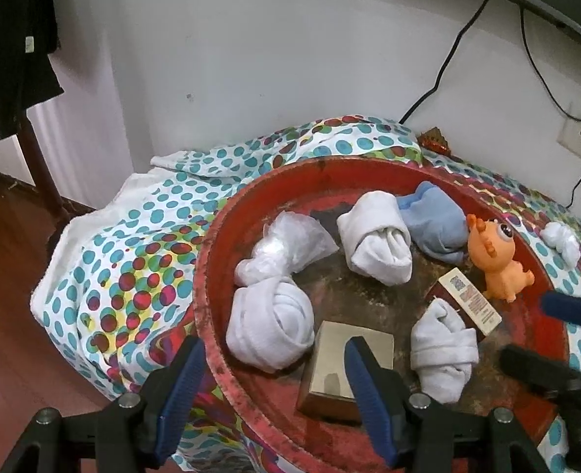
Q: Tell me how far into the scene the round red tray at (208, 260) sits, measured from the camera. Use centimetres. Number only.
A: 20.0
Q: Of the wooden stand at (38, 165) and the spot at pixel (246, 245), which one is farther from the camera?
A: wooden stand at (38, 165)
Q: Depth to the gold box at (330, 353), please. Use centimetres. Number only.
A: 15.0
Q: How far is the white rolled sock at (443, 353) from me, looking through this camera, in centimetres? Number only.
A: 16.4
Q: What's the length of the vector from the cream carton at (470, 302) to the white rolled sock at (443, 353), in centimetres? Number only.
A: 5.9
